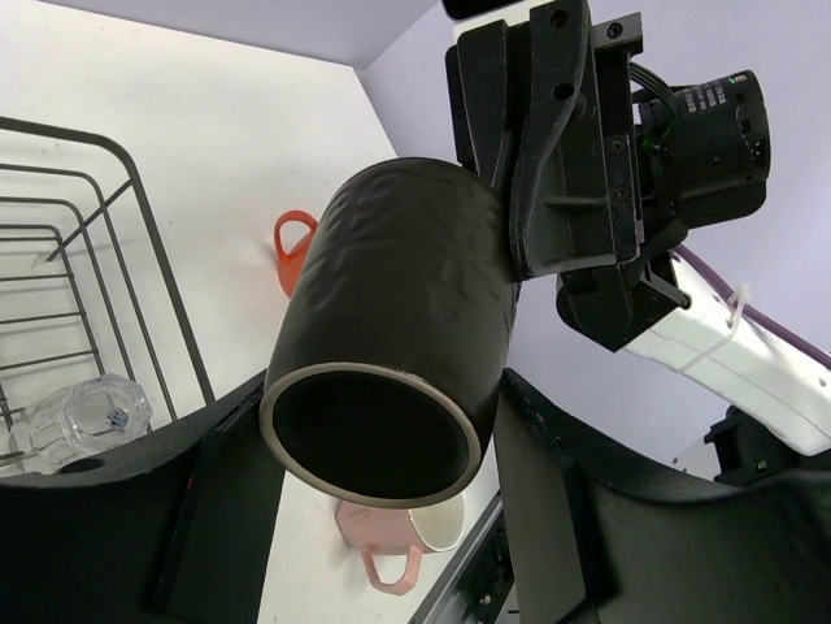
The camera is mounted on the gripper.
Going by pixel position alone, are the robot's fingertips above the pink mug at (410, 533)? yes
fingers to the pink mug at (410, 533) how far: about 12.9 inches
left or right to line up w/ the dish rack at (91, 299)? left
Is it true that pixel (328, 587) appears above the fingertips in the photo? no
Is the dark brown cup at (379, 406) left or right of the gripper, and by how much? left by 0.1 inches
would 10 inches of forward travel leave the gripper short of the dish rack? no
